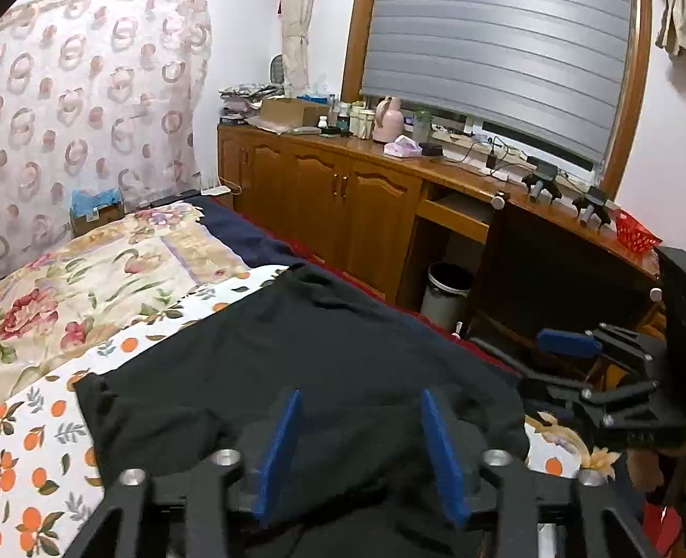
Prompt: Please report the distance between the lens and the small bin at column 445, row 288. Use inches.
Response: 53.1 inches.

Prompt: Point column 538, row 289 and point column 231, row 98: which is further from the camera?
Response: Point column 231, row 98.

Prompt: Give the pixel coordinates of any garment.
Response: column 274, row 363

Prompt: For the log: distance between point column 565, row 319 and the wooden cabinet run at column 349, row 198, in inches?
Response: 38.7 inches.

